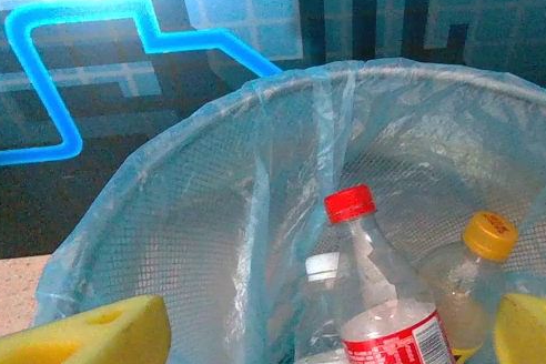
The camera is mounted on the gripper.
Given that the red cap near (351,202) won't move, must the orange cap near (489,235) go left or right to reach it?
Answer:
left
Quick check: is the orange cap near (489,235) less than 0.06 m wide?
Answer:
yes
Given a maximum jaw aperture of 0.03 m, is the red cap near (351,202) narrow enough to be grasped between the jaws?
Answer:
yes
